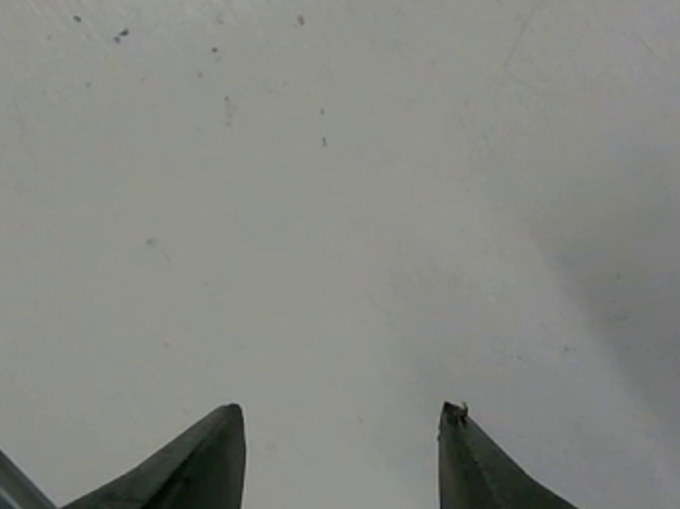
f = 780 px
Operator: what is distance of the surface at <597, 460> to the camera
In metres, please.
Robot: 0.299 metres
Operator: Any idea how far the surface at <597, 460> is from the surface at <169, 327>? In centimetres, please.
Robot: 17.9 centimetres
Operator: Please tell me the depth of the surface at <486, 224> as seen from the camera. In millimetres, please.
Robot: 273 millimetres
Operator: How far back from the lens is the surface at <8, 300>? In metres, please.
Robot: 0.327 metres
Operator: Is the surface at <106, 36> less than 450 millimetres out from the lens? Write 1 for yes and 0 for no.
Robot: 1
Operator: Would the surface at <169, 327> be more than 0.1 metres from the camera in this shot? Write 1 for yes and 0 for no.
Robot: 1
